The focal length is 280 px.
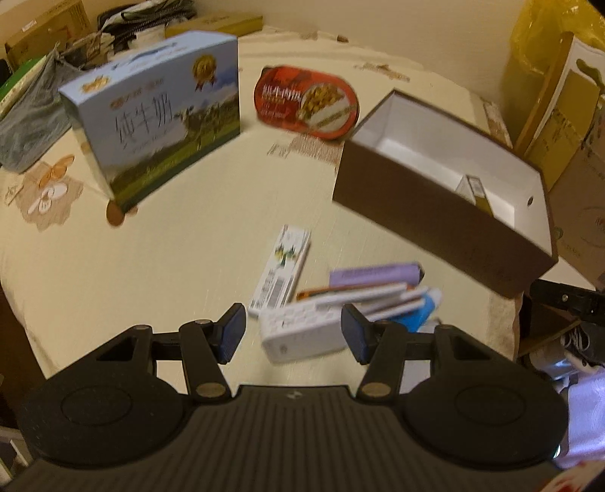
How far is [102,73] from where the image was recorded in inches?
10.79

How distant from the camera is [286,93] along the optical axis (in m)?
0.495

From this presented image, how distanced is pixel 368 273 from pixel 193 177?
318mm

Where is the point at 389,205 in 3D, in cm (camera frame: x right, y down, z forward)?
(13.2, -4.9, 37.3)

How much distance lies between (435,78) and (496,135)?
37.3cm

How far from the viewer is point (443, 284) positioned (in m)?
0.362

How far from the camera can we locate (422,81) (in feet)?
2.645

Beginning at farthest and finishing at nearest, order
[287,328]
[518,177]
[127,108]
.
[518,177], [127,108], [287,328]

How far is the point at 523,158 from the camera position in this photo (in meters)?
0.387

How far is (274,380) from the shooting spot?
280 mm

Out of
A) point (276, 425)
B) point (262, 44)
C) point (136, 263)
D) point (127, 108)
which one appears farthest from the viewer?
point (262, 44)

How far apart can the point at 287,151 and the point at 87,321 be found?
1.415 ft

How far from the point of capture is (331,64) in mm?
795

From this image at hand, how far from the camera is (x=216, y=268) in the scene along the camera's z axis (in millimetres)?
353

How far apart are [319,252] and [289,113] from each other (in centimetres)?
30.3

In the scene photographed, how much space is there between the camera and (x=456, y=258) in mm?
364

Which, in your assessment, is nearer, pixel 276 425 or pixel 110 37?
pixel 276 425

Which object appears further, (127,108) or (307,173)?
(307,173)

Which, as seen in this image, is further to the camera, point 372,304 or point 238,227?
point 238,227

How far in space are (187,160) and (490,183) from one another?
589 mm

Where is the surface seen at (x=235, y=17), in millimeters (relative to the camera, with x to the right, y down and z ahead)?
(-264, -1016, 965)

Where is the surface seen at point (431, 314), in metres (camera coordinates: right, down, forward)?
(0.183, 0.098, 0.334)

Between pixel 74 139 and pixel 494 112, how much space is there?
4.289ft
